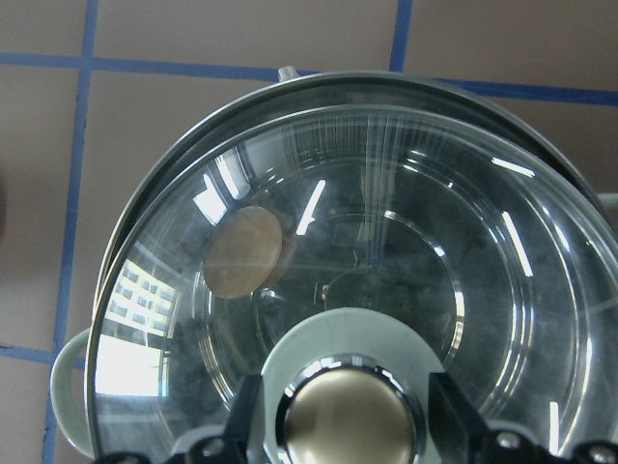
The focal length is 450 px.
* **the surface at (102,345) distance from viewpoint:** 7.8 inches
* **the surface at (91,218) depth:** 13.9 inches
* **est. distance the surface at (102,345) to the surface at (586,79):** 13.3 inches
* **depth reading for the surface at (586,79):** 12.0 inches
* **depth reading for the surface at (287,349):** 6.1 inches
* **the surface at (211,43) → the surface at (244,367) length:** 9.6 inches
